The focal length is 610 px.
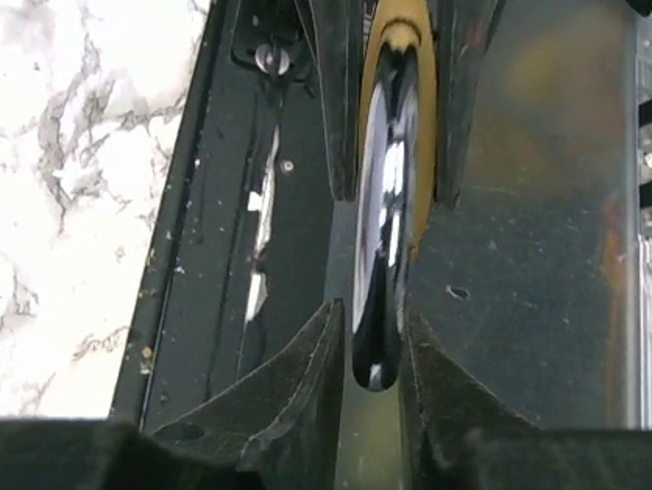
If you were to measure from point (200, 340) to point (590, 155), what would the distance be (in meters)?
0.482

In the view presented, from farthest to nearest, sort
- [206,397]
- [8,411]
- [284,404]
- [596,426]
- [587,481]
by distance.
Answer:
[596,426] → [206,397] → [8,411] → [284,404] → [587,481]

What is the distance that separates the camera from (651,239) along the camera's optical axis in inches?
27.18

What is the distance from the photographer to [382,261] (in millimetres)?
112

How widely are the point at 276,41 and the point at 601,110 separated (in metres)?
0.404

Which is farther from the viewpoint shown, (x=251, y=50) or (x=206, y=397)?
(x=251, y=50)

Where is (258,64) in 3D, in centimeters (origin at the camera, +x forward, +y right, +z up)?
(53.9, -5.8, 15.6)

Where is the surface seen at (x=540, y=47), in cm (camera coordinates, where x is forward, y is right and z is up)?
(68.1, 24.8, 22.9)

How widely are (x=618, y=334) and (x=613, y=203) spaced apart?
0.153m

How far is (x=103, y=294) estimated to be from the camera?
46.2 cm

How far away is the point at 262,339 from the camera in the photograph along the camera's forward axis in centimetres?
49.6

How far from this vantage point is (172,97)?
51.0 cm

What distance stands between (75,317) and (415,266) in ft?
0.928

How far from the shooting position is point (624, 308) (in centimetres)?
65.4

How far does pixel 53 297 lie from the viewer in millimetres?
450

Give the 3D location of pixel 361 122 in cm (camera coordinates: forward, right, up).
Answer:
(12.9, 0.8, 2.6)

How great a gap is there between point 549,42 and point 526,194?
19.8 centimetres

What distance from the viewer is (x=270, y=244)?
1.690 feet

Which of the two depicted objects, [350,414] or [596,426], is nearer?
[350,414]

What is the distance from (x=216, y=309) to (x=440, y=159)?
1.245 feet

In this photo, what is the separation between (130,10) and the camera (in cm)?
51.1

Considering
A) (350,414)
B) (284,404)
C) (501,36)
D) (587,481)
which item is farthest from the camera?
(501,36)

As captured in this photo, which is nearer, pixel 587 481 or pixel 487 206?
pixel 587 481
